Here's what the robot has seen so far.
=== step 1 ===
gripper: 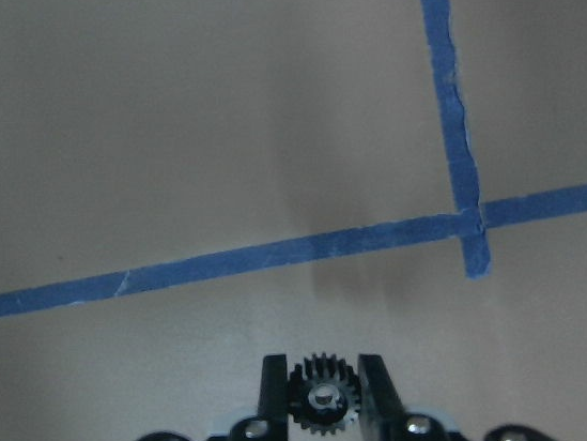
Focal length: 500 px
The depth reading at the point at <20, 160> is 8 inches.
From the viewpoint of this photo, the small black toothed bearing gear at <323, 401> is 5 inches away.
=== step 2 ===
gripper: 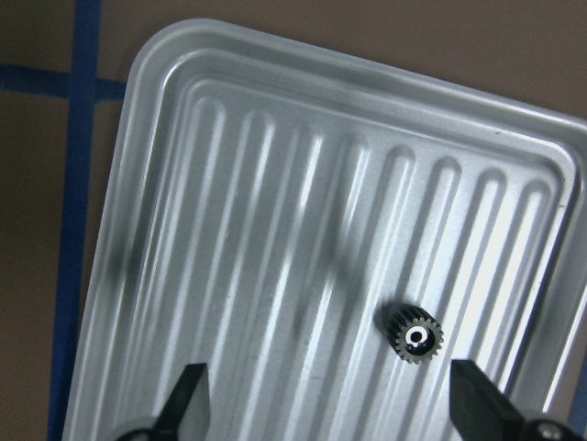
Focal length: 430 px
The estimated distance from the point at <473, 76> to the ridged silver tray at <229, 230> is 5 inches.
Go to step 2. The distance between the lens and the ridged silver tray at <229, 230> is 7 inches.
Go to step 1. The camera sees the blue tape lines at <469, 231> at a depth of 7 inches.
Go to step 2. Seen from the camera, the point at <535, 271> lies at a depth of 7 inches.
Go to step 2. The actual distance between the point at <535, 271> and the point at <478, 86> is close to 3 inches.
